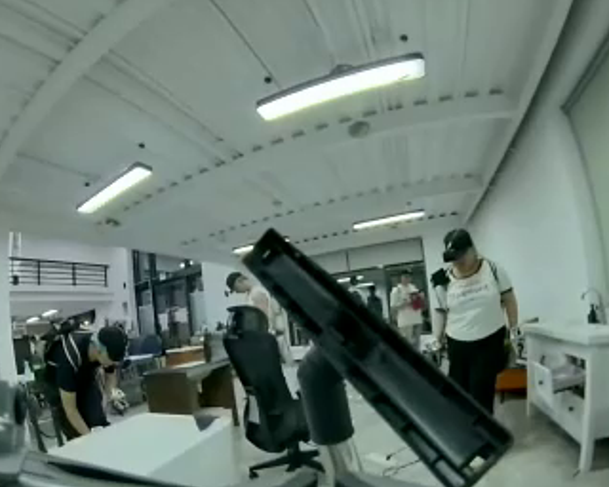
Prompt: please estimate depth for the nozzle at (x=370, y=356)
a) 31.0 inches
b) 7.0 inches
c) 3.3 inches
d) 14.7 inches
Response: b) 7.0 inches

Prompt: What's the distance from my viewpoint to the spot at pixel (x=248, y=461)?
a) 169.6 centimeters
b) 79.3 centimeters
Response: a) 169.6 centimeters

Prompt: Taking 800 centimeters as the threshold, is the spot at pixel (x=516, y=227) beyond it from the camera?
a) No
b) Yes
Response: a) No

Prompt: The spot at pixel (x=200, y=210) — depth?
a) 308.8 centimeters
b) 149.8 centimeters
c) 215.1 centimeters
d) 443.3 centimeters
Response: d) 443.3 centimeters

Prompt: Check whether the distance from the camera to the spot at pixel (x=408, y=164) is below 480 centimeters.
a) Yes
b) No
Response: a) Yes

